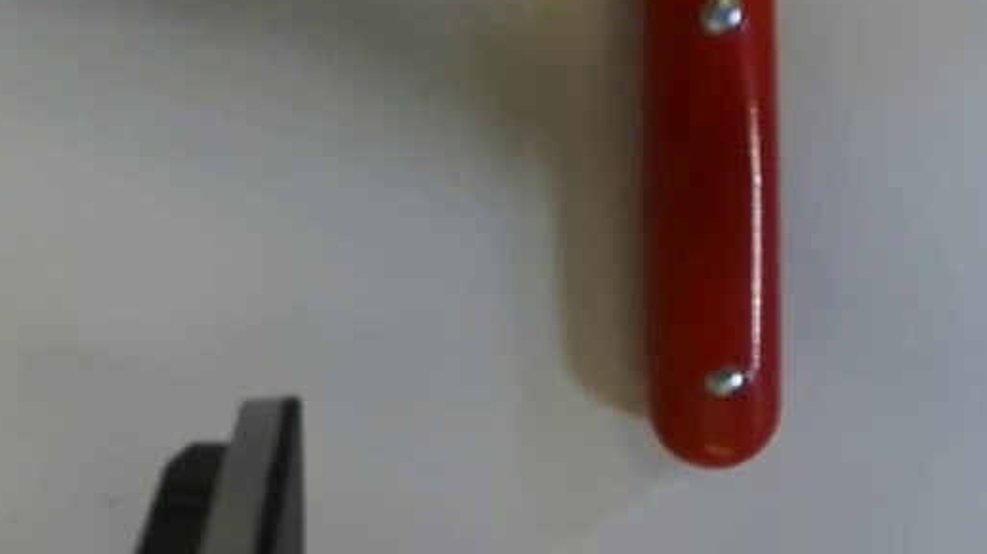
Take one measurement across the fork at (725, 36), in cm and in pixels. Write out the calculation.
Real size ~ 1.6 cm
Edges: (641, 37), (776, 36)
Size in pixels = sqrt((776 - 641)**2 + (37 - 36)**2) = 135 px
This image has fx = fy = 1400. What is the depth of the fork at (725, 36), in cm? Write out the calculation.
Depth = focal length * real size / size in pixels = 1400 * 1.6 / 135 = 16.6 cm
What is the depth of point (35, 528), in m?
0.21
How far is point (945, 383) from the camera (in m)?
0.20
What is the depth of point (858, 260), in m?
0.20
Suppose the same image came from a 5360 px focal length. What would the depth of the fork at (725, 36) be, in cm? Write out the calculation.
Depth = focal length * real size / size in pixels = 5360 * 1.6 / 135 = 63.5 cm
